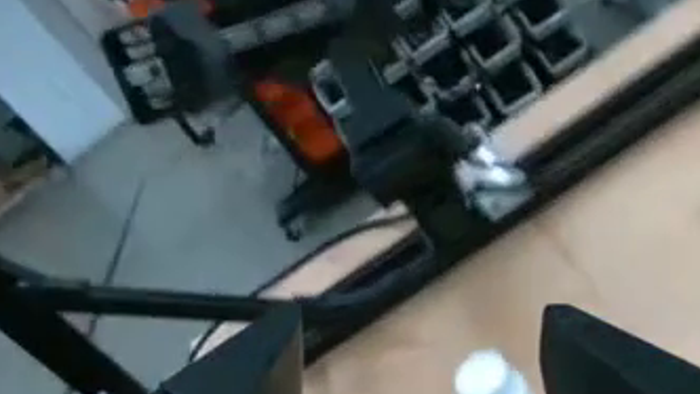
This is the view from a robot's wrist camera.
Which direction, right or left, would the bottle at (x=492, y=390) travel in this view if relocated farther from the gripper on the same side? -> right
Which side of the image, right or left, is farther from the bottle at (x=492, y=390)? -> left
